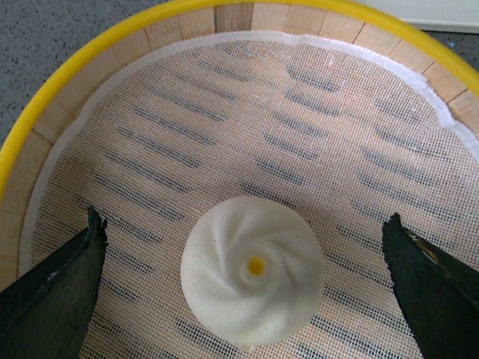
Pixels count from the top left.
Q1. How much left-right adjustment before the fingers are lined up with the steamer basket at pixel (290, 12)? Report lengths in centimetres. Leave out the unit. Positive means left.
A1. -2.8

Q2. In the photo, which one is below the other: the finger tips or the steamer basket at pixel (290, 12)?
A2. the finger tips

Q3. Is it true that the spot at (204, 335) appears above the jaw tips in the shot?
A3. no

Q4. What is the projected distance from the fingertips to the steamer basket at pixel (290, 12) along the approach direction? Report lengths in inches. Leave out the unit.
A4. 3.7

